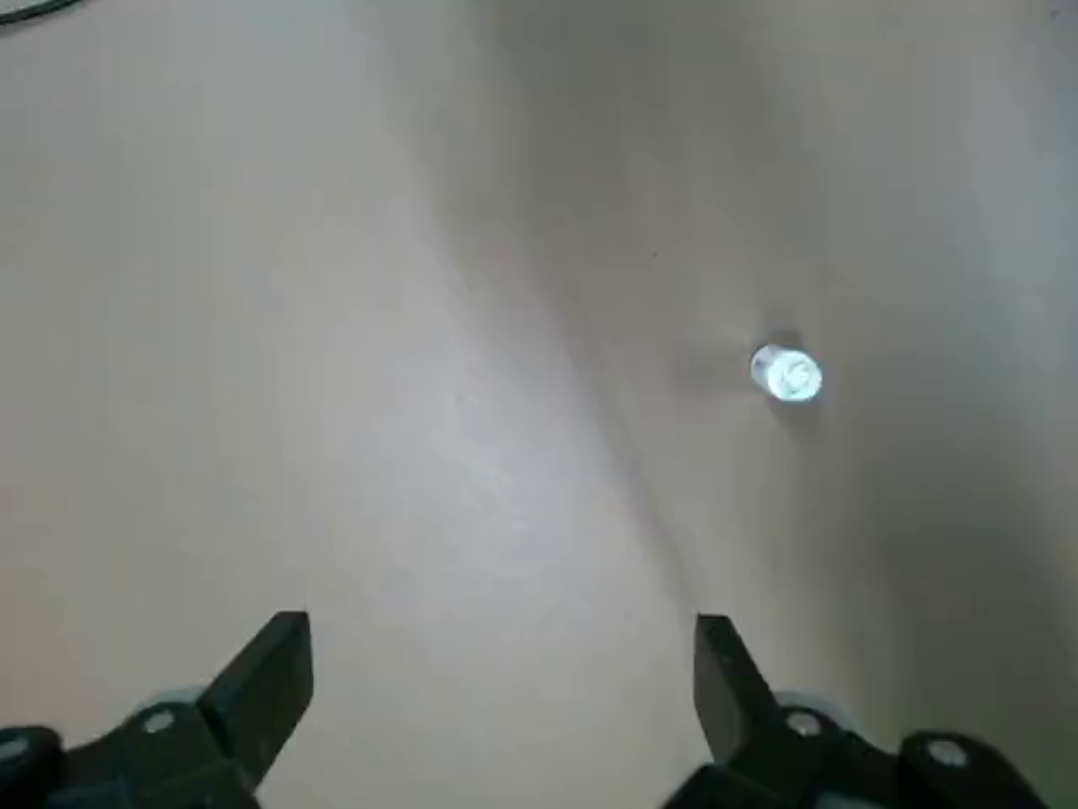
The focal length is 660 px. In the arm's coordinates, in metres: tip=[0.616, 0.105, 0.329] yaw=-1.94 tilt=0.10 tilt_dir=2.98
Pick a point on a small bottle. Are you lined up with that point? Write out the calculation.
Small bottle: at (784, 371)
Spot straight below the gripper: (528, 380)
Offset right in the picture ≈ 0.171 m
Offset up in the picture ≈ 0.013 m
Picture right, in the arm's axes = (cos(yaw), sin(yaw)) = (cos(-1.94), sin(-1.94)) = (-0.361, -0.933)
Picture up, in the arm's axes = (-sin(yaw), cos(yaw)) = (0.933, -0.361)
Move = offset right · picture right + offset up · picture up = 0.171 · (-0.361, -0.933) + 0.013 · (0.933, -0.361) = (-0.050, -0.164) m
Target = tip + move = (0.616, 0.105) + (-0.050, -0.164) = (0.566, -0.059) m
Distance to move = √((-0.050)² + (-0.164)²) = 0.171 m
Lined up (within 0.02 m)? 0.171 ≥ 0.02, so no
